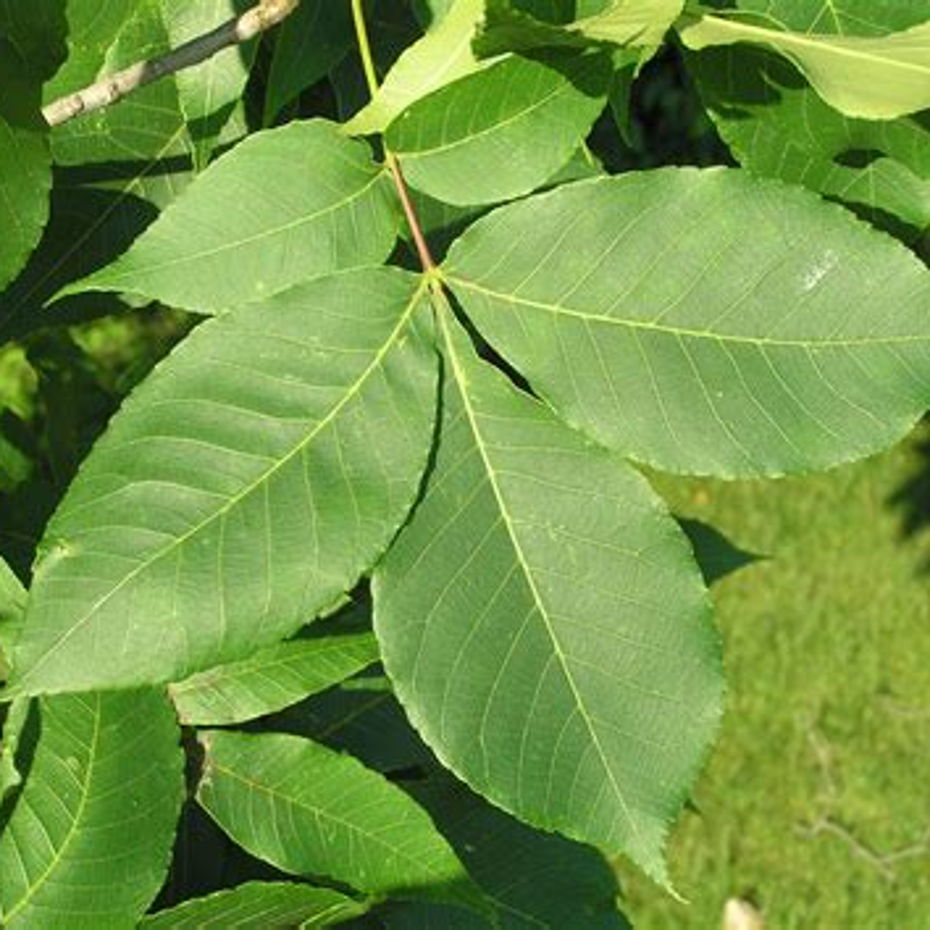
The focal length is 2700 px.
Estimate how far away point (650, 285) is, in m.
0.608
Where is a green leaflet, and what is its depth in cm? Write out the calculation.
Position in the image: (547, 623)
Endpoints: (442, 313), (663, 881)
Apparent span = sqrt((663 - 442)^2 + (881 - 313)^2) = 609 px
True span: about 13.5 cm
Distance from the camera = focal length * true span / apparent span = 2700 * 13.5 / 609 = 59.9 cm
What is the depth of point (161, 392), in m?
0.599
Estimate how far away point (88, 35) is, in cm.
68.0
